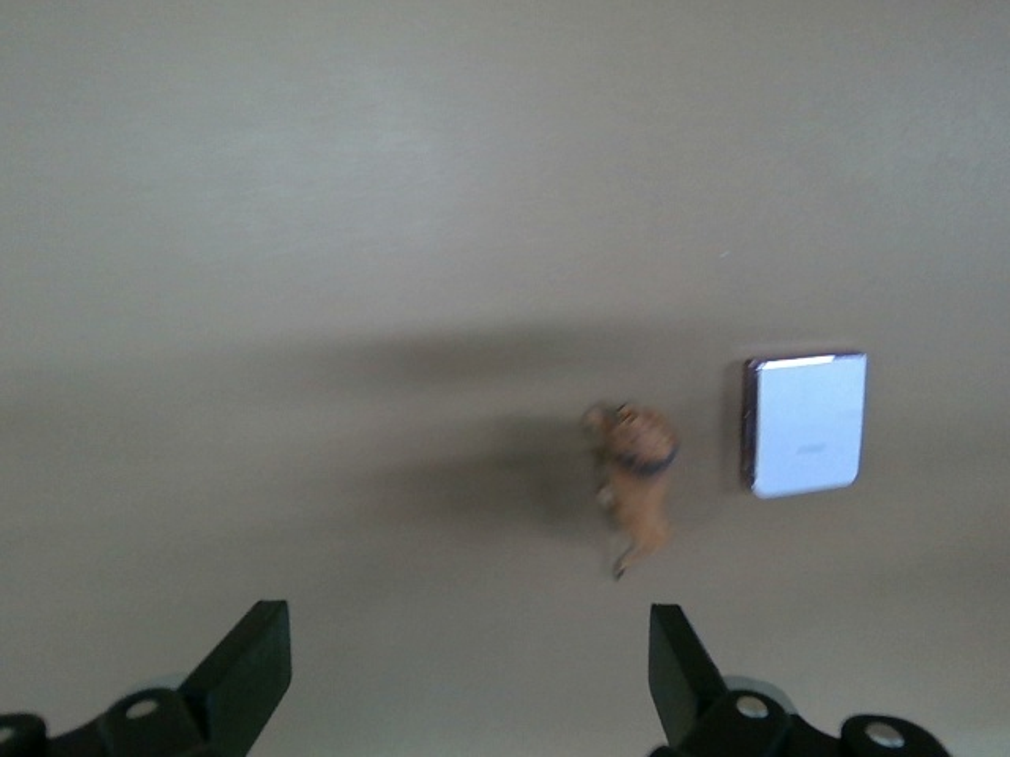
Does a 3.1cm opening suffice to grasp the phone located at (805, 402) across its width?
No.

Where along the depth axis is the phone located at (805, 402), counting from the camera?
About 37.5cm from the camera.

